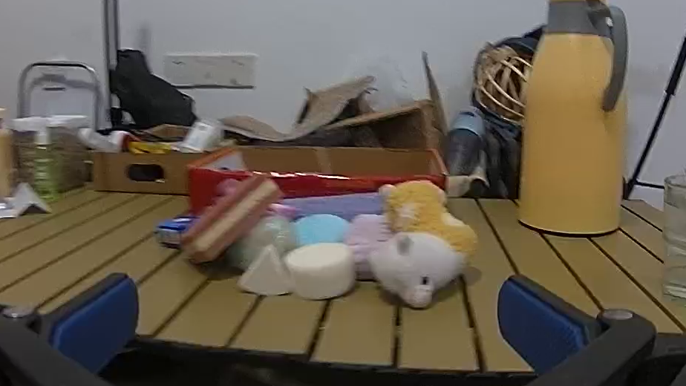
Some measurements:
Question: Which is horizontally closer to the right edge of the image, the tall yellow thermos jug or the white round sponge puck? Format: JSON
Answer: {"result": "the tall yellow thermos jug"}

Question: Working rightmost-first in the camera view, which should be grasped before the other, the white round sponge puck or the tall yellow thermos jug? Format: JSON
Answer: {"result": "the tall yellow thermos jug"}

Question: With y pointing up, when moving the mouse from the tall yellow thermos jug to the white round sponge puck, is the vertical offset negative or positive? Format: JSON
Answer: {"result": "negative"}

